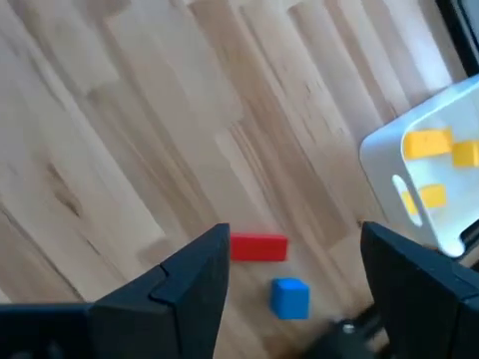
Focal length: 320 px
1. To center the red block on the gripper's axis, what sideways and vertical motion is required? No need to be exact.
Left by 0.02 metres, then down by 0.12 metres.
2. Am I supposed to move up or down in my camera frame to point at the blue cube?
Down.
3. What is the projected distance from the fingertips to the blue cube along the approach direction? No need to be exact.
Around 0.16 metres.
